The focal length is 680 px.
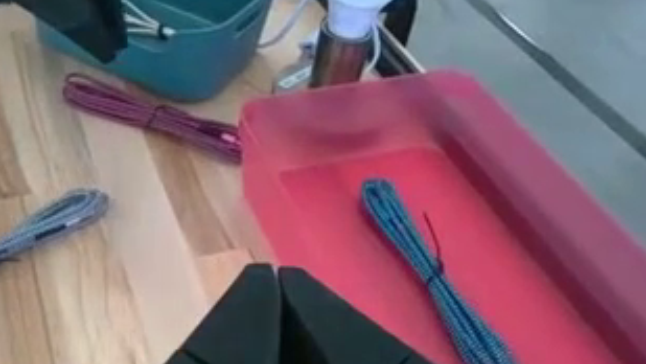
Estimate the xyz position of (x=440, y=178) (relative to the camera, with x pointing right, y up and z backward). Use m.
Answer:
(0.085, 0.002, -0.529)

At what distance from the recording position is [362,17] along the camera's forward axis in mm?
500

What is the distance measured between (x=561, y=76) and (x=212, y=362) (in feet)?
8.242

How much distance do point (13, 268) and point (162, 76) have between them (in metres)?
0.196

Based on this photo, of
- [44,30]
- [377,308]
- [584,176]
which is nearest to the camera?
[377,308]

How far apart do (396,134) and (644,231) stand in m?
1.602

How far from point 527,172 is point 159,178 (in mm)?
253

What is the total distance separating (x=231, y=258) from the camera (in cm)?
44.1

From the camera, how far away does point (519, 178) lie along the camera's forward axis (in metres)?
0.494

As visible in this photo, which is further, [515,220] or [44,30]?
[44,30]

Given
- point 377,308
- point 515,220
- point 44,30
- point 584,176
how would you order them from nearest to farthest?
point 377,308, point 515,220, point 44,30, point 584,176

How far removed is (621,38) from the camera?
270.0 cm

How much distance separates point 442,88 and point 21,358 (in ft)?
1.135

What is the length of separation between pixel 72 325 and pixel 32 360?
31mm

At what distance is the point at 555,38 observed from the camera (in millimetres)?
2625

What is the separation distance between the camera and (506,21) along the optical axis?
8.688ft

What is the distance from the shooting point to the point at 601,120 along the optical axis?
7.480 ft

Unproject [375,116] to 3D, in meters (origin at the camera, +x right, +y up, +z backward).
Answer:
(0.037, 0.049, -0.519)

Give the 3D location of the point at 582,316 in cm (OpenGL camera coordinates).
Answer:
(15.8, -8.4, -45.4)

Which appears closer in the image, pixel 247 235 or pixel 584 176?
pixel 247 235

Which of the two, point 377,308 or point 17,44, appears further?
point 17,44

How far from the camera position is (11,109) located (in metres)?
0.503

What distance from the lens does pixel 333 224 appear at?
47.8 centimetres
